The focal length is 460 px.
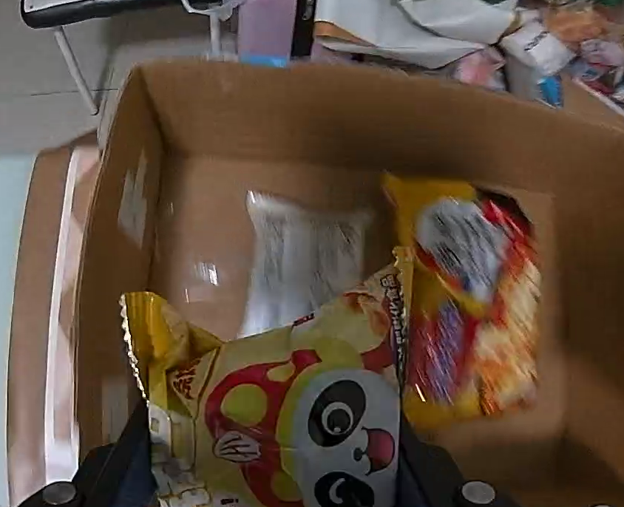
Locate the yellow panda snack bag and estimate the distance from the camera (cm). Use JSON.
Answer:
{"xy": [285, 433], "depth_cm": 9.1}

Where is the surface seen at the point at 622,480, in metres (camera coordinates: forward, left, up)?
(0.215, -0.207, -0.139)

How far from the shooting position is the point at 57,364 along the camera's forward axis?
26.0 cm

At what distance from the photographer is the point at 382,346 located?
96 mm

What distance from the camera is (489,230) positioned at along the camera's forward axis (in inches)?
10.99

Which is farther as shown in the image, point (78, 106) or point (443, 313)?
point (78, 106)

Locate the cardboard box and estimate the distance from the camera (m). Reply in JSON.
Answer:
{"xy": [129, 168], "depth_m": 0.222}

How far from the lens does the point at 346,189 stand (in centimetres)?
29.9

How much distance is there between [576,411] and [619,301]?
3.36 inches

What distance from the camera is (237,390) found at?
0.095 m

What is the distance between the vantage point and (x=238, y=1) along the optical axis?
25.68 inches

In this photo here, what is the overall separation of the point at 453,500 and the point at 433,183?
9.75 inches

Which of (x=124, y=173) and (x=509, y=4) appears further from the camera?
(x=509, y=4)

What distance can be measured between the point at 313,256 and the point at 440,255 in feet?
0.257

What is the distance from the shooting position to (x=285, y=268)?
0.909 ft

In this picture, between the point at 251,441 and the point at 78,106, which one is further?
the point at 78,106

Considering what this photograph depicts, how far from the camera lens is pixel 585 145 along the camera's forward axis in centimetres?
25.8

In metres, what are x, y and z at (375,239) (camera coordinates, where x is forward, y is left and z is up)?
(0.291, -0.041, 0.009)

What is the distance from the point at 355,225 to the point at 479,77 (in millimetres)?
609
